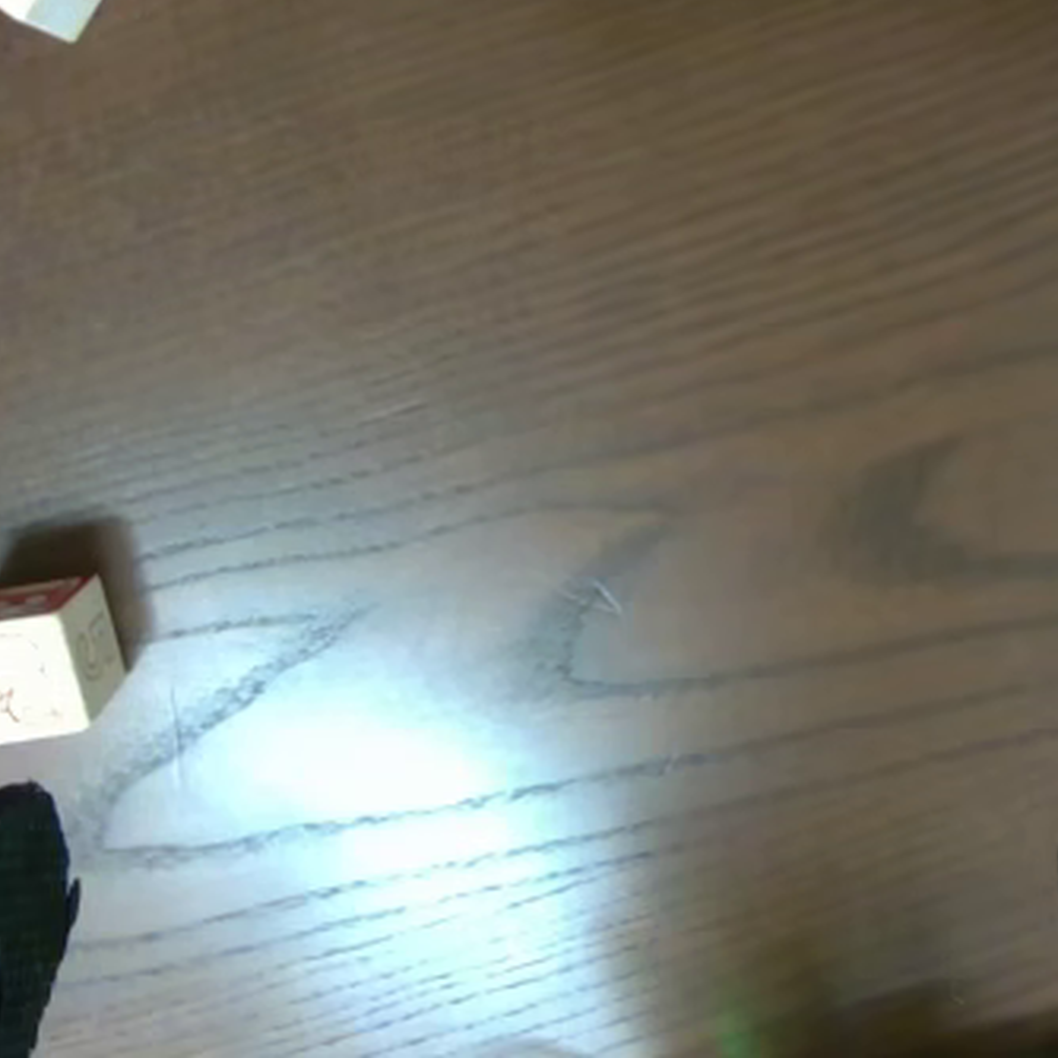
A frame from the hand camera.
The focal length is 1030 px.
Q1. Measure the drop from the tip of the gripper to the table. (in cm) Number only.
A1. 17.4

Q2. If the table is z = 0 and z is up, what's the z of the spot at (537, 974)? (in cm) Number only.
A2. 0.0

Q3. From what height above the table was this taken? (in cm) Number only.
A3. 25.8

